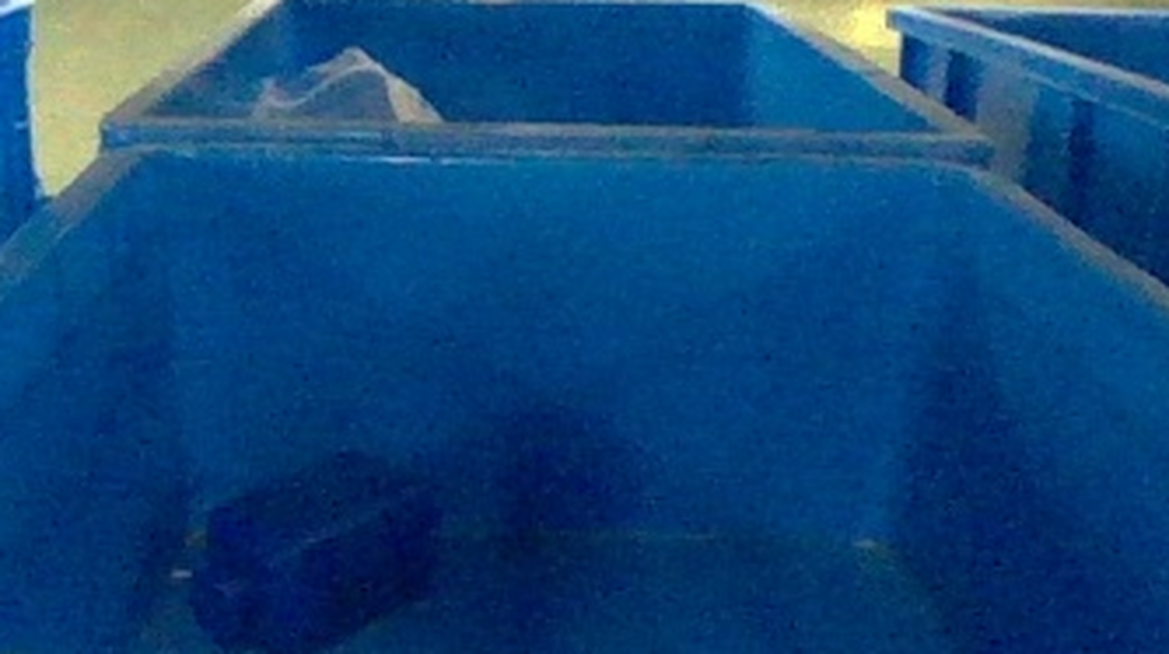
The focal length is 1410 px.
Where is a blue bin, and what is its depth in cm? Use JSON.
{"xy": [729, 85], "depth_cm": 96.6}
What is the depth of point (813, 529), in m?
0.569
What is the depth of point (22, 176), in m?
0.953
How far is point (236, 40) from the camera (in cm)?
76.6
